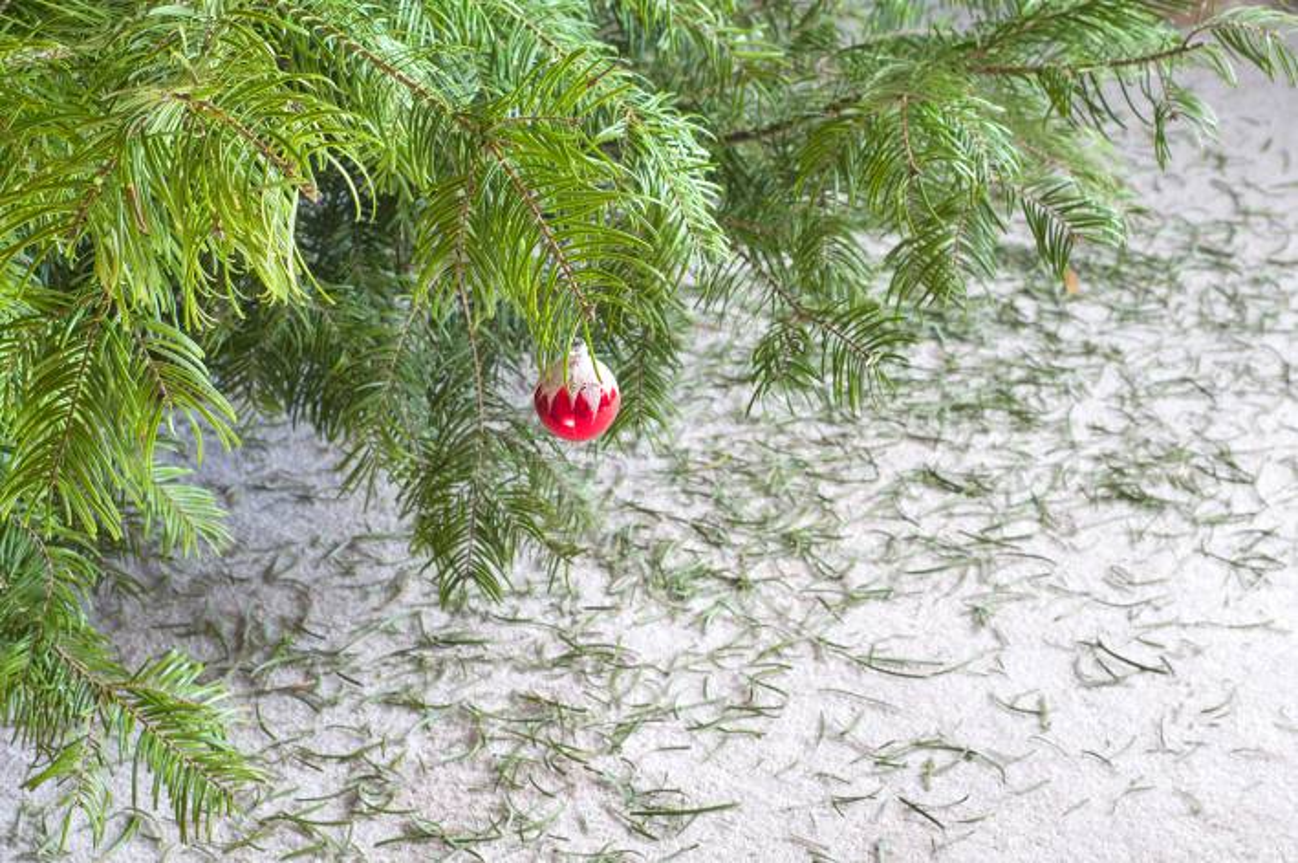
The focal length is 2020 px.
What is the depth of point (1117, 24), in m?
0.97
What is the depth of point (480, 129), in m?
0.81
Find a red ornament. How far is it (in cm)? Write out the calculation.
Position in the image: (577, 396)
Edges: (570, 438), (584, 345)
Span in the image = √((584 - 570)² + (438 - 345)²) = 94 px
Actual span ≈ 5.0 cm
Depth = focal length · actual span / span in the image = 2020 · 5.0 / 94 = 107.4 cm
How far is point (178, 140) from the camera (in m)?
0.71
